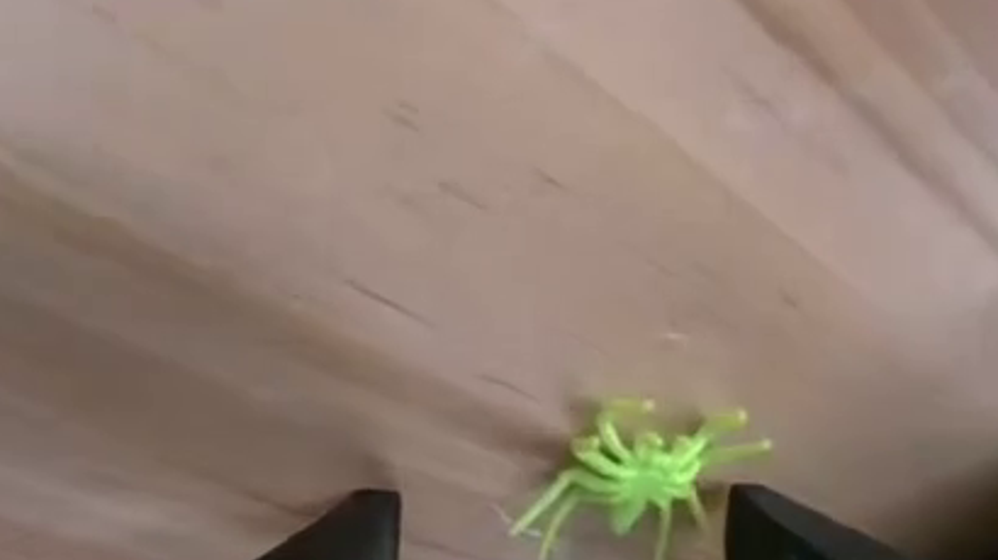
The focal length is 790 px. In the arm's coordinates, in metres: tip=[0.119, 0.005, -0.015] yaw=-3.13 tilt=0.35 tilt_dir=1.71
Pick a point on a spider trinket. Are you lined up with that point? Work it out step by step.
Spider trinket: pixel (634, 478)
Where the gripper would land: (572, 511)
Error right in the image: about 0.008 m
Error up in the image: about 0.007 m
Image right, in the arm's axes = (cos(yaw), sin(yaw)) = (cos(-3.13), sin(-3.13)) = (-1.000, -0.012)
Image up, in the arm's axes = (-sin(yaw), cos(yaw)) = (0.012, -1.000)
Move = error right * image right + error up * image up = 0.008 * (-1.000, -0.012) + 0.007 * (0.012, -1.000) = (-0.008, -0.007) m
Goal = tip + move = (0.119, 0.005) + (-0.008, -0.007) = (0.111, -0.002) m
Distance to move = sqrt((-0.008)^2 + (-0.007)^2) = 0.011 m
Lined up (within 0.02 m)? 0.011 < 0.02, so yes
